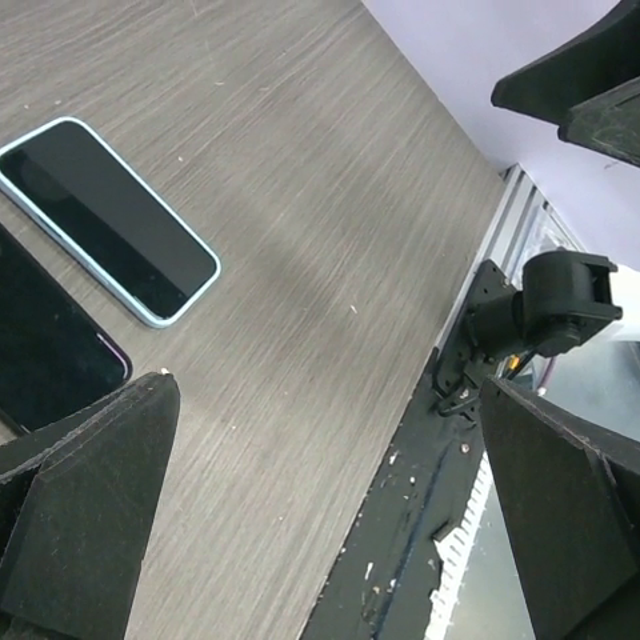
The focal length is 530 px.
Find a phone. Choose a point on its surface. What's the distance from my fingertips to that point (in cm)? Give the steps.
Where the fingertips would meet: pixel (328, 387), depth ≈ 14.9 cm
Phone: pixel (59, 172), depth ≈ 34.2 cm
Ahead = object depth − fingertip depth = 34.2 − 14.9 = 19.3 cm
Right of the fingertips ≈ -18.2 cm
Down from the fingertips ≈ -11.7 cm
Distance = √(ahead² + right² + down²) = √(19.3² + (-18.2)² + (-11.7)²) = 29.0 cm
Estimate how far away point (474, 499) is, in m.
0.504
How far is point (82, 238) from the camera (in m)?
0.338
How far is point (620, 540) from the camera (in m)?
0.078
